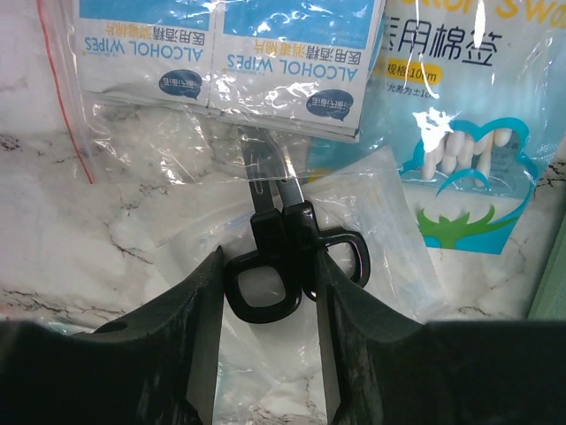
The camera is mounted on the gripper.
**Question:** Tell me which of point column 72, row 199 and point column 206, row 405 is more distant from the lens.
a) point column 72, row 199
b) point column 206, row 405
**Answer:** a

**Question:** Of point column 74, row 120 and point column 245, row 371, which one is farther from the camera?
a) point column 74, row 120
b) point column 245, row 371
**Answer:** b

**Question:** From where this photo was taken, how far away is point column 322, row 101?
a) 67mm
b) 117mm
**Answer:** b

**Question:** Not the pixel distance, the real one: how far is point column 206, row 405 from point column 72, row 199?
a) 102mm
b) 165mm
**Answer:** a

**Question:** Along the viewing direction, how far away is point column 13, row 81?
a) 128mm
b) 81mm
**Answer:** a

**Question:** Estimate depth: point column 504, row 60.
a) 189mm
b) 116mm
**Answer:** b

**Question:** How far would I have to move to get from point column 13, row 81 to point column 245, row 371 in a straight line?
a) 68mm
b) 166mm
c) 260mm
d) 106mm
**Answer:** b

